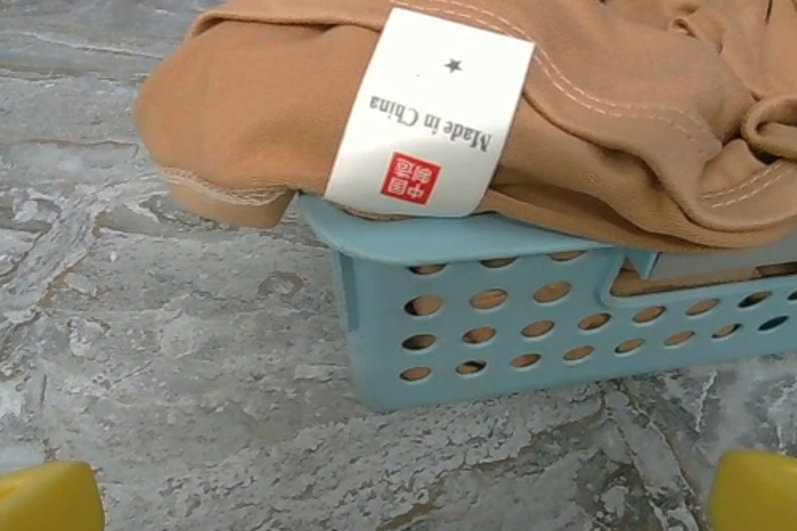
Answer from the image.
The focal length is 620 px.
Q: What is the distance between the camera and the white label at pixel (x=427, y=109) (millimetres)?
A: about 100 mm
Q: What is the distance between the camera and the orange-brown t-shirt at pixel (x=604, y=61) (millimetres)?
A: about 118 mm
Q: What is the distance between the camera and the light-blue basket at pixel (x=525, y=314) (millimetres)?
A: about 144 mm
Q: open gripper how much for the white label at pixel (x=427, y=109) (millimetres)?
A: about 25 mm
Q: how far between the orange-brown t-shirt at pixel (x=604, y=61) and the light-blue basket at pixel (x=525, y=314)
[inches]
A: about 2.3 in
